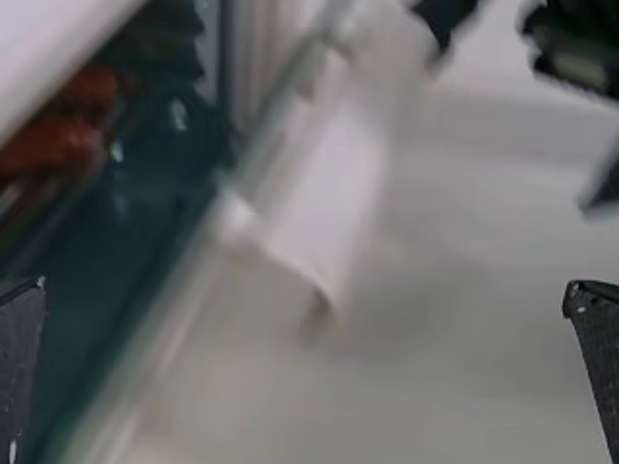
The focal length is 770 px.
Determine whether the spot at (55, 84) is positioned at a distance of less than 10 centimeters from the camera. (Y/N) -> N
what is distance of the spot at (190, 389) to the camera
No need to be exact. -> 31 centimeters
For the spot at (592, 68) and the spot at (592, 323), whose distance to the camera is larger? -> The spot at (592, 68)
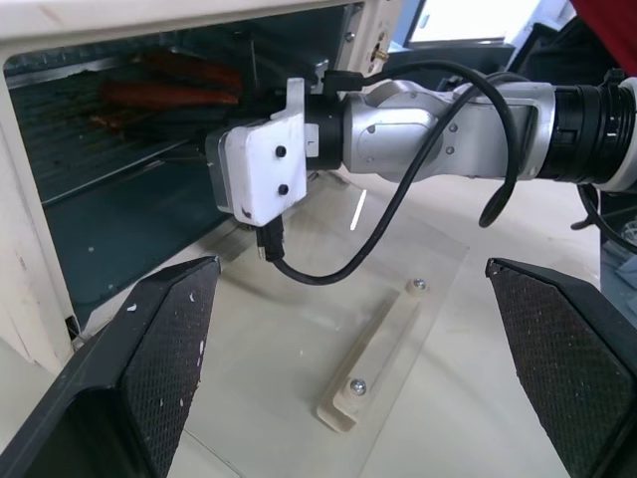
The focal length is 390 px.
Determine whether the spot at (378, 449) is positioned at a distance of less than 50 centimeters from the camera. (Y/N) -> Y
what is distance of the spot at (531, 390) to the camera
No need to be exact. -> 8 centimeters
For the spot at (198, 291) and the spot at (314, 215), whose distance to the camera is larger? -> The spot at (314, 215)
